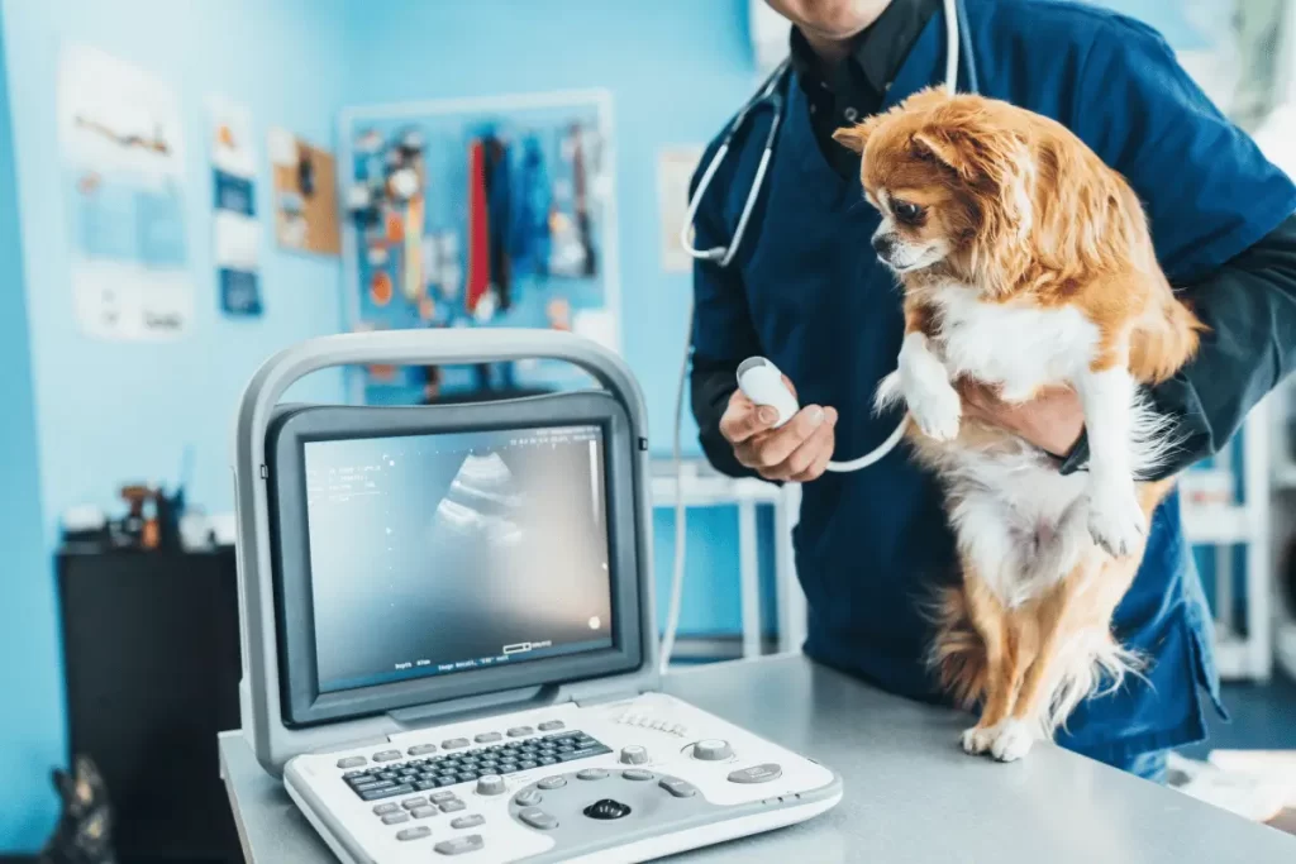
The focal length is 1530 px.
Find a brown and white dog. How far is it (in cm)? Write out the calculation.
Position in the image: (1020, 334)
Edges: (994, 101), (1051, 734)
Span in pixels = √((1051 − 994)² + (734 − 101)²) = 636 px
Real span ≈ 43.6 cm
Distance = focal length × real span ÷ span in pixels = 1530 × 43.6 ÷ 636 = 104.9 cm
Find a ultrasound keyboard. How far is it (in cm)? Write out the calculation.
Position in the image: (465, 762)
Edges: (344, 779), (609, 749)
Span in pixels = √((609 − 344)² + (779 − 749)²) = 267 px
Real span ≈ 18.2 cm
Distance = focal length × real span ÷ span in pixels = 1530 × 18.2 ÷ 267 = 104.3 cm
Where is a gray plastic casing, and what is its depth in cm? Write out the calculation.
Position in the image: (261, 547)
Edges: (241, 717), (576, 337)
Span in pixels = √((576 − 241)² + (717 − 337)²) = 507 px
Real span ≈ 36.8 cm
Distance = focal length × real span ÷ span in pixels = 1530 × 36.8 ÷ 507 = 111.1 cm
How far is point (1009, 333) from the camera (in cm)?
103.4
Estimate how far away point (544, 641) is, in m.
1.191
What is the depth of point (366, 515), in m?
1.121
